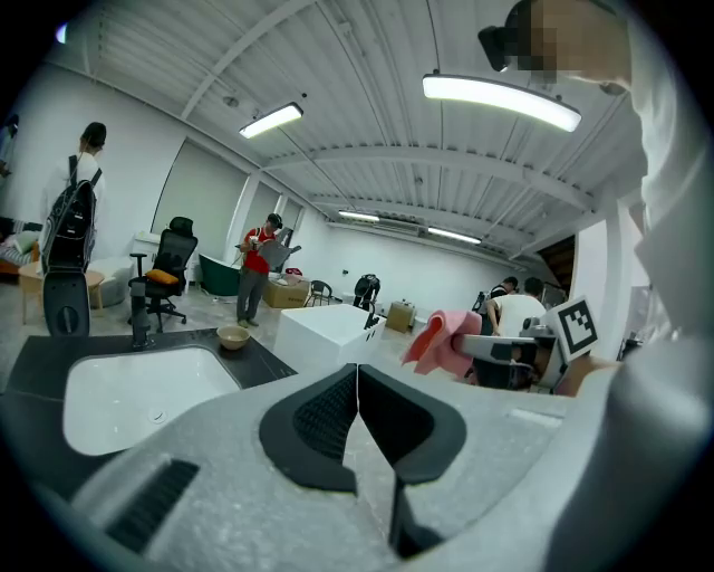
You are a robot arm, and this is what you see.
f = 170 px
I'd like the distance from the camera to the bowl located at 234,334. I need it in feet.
1.8 ft.
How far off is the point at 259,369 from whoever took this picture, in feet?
1.5 ft.
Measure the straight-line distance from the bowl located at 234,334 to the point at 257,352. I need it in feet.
0.4 ft.
